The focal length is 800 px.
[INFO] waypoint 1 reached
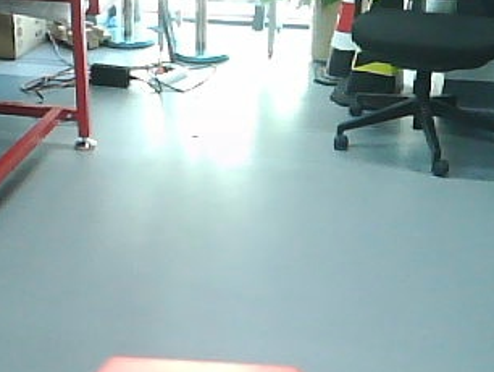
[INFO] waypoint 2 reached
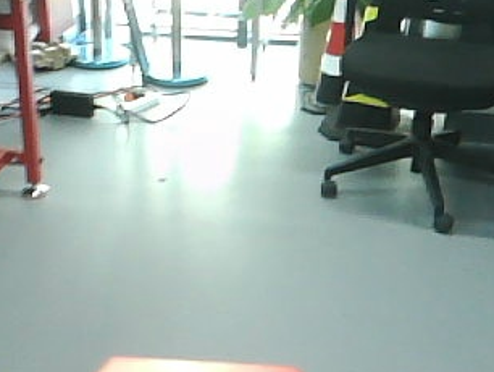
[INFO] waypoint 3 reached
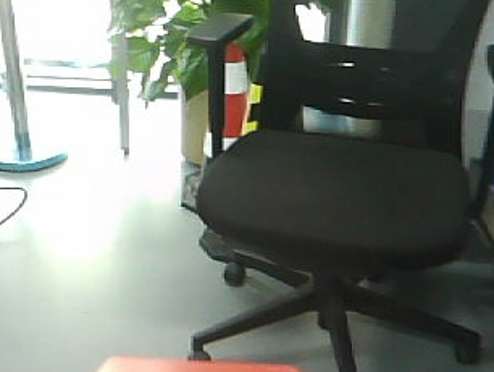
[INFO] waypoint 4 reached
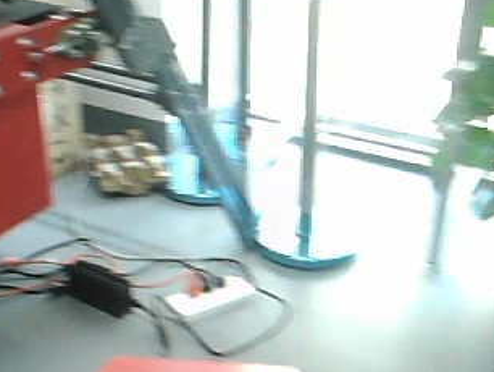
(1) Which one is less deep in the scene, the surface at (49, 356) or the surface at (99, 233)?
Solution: the surface at (49, 356)
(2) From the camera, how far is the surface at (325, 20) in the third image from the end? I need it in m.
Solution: around 3.22 m
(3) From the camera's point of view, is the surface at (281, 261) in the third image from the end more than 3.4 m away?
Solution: no
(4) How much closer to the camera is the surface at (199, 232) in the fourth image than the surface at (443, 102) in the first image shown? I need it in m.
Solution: 0.69 m
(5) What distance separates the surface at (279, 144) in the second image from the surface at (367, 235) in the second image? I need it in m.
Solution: around 0.68 m
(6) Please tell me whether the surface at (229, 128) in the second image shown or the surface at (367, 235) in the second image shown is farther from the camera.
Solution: the surface at (229, 128) in the second image shown
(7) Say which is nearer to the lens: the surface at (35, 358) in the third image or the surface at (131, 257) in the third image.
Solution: the surface at (35, 358) in the third image
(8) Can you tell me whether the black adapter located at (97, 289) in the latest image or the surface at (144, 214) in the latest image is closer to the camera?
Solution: the black adapter located at (97, 289) in the latest image
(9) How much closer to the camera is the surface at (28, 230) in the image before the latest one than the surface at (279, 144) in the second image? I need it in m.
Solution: 0.72 m
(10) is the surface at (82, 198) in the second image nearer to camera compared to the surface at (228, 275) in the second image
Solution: no
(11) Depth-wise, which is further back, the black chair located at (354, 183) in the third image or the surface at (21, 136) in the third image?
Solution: the surface at (21, 136) in the third image
